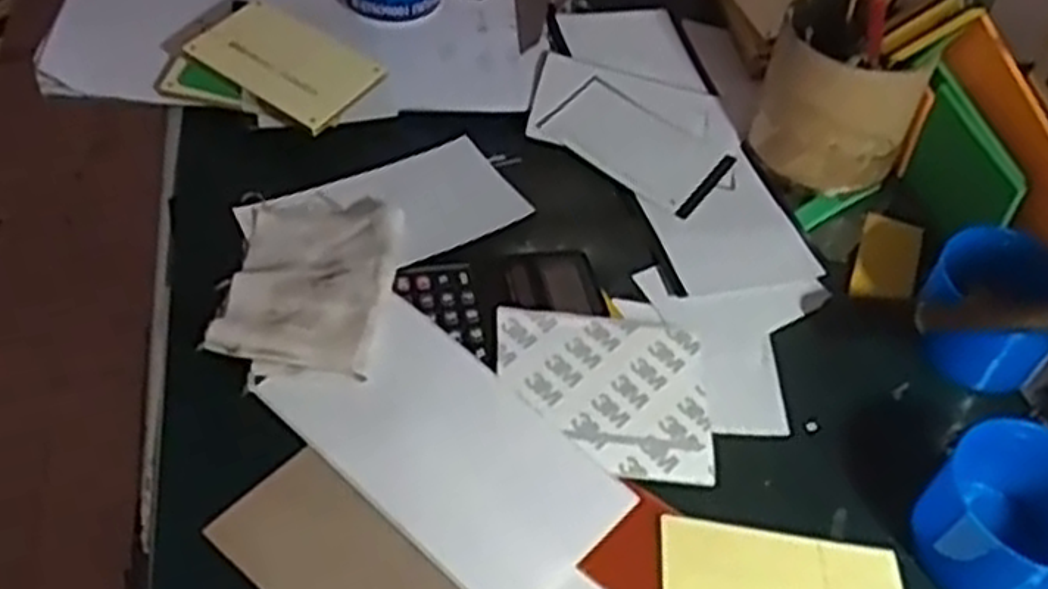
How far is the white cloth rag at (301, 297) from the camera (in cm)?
49.5
